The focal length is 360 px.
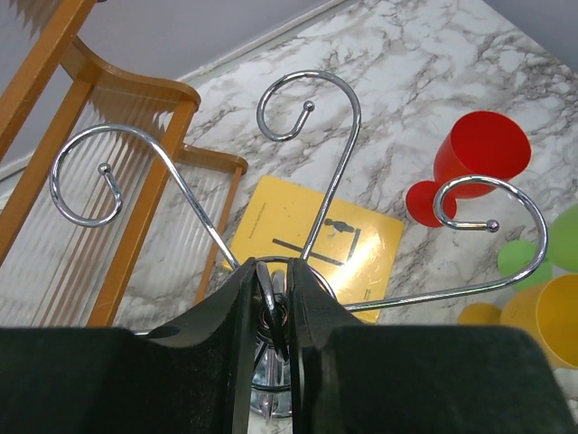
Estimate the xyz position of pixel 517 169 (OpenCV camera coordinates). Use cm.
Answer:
(23.7, -5.5, 36.9)

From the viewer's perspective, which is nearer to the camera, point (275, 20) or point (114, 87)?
point (114, 87)

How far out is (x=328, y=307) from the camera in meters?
0.091

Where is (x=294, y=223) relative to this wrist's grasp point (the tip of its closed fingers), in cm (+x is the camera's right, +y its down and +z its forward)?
(1.1, -1.6, 34.5)

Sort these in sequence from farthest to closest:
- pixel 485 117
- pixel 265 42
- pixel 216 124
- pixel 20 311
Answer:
1. pixel 265 42
2. pixel 216 124
3. pixel 20 311
4. pixel 485 117

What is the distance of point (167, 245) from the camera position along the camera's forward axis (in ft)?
1.629

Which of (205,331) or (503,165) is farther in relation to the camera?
(503,165)

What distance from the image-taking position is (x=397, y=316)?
1.524 feet

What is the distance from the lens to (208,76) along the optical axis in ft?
1.994

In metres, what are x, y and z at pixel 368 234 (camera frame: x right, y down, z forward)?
(0.104, 0.018, 0.489)

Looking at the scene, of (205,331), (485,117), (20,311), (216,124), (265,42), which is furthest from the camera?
(265,42)

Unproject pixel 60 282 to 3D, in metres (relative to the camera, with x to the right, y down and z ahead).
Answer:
(-0.314, 0.082, 0.475)

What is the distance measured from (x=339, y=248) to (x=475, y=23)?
522mm

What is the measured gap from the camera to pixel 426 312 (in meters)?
0.466

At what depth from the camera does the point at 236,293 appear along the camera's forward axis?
0.101 meters

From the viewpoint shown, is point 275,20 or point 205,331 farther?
point 275,20

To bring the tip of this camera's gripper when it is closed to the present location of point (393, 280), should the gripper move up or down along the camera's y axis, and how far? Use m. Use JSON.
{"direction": "down", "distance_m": 0.062}

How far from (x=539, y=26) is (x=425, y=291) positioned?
0.564m

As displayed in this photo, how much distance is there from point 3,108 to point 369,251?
0.404m

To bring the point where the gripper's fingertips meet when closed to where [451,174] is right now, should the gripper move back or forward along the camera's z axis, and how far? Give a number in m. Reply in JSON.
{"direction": "forward", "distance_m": 0.236}

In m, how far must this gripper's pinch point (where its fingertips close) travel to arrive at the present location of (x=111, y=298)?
0.231

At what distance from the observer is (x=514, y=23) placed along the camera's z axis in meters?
0.676

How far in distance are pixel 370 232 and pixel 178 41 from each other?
1.391 ft

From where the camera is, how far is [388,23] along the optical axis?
65.1 centimetres

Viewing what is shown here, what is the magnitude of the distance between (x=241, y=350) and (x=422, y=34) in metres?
0.716

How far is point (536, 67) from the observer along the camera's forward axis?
61.6 cm

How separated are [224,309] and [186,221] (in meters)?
0.442
